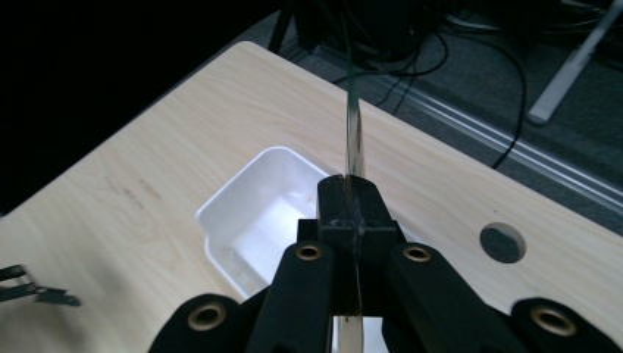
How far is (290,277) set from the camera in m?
0.063

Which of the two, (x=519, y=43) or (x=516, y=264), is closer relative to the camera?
(x=516, y=264)

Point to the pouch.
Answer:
[353, 124]

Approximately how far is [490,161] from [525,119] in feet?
0.827

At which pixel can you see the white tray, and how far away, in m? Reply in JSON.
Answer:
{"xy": [243, 199], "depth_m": 0.372}

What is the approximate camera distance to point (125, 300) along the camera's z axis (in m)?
0.383

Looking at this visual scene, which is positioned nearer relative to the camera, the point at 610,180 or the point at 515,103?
the point at 610,180

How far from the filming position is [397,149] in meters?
0.449

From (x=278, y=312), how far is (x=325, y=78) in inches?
58.28

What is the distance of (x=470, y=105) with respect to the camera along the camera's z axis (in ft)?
4.306

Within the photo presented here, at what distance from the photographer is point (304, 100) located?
0.515 metres

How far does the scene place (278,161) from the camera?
1.228ft

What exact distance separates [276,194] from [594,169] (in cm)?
123.8

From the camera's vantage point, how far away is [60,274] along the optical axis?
1.348ft

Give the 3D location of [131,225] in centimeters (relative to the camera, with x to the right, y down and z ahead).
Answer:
(-24.5, 6.8, 43.4)

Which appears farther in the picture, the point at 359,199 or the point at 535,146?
the point at 535,146

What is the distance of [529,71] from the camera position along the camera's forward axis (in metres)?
1.362

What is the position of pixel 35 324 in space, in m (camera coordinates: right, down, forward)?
(-0.330, 0.178, 0.382)

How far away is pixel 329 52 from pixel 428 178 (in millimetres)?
1295
